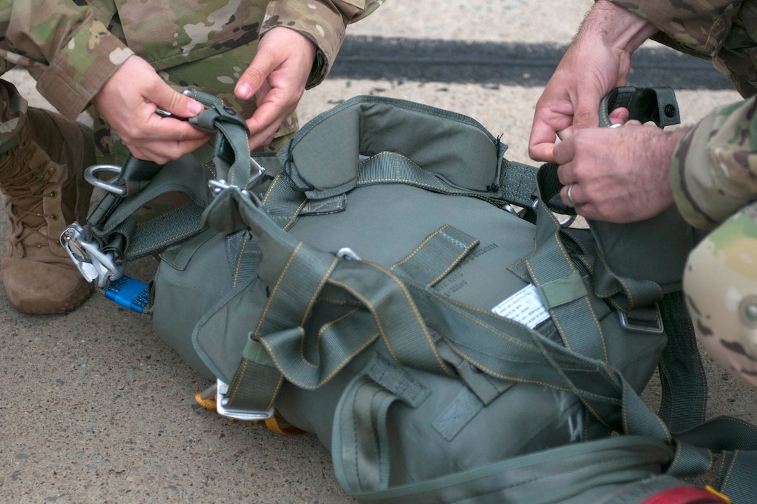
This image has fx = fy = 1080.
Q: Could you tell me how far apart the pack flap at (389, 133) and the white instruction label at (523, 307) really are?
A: About 0.264 metres.
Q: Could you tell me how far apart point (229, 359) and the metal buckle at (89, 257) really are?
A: About 0.227 metres.
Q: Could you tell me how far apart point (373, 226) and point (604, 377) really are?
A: About 0.279 metres.
